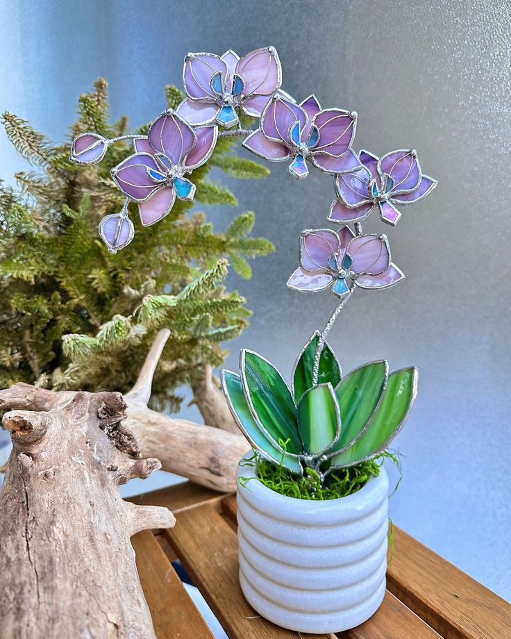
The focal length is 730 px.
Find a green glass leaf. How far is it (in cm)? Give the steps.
Location: (270, 399)
Endpoints: (244, 349), (298, 453)
Size in the image = √((298 - 244)² + (453 - 349)²) = 117 px
Actual size ≈ 9.4 cm
Depth = focal length × actual size / size in the image = 730 × 9.4 / 117 = 58.6 cm
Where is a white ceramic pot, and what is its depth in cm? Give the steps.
Location: (312, 554)
Endpoints: (239, 530), (384, 578)
Size in the image = √((384 - 239)² + (578 - 530)²) = 153 px
Actual size ≈ 11.1 cm
Depth = focal length × actual size / size in the image = 730 × 11.1 / 153 = 53.0 cm
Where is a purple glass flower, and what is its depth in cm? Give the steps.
Location: (164, 164)
Endpoints: (140, 219), (190, 127)
Size in the image = √((190 - 140)² + (219 - 127)²) = 105 px
Actual size ≈ 7.2 cm
Depth = focal length × actual size / size in the image = 730 × 7.2 / 105 = 50.1 cm
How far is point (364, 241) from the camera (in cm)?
53.5
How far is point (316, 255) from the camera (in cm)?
54.6
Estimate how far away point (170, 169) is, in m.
0.498
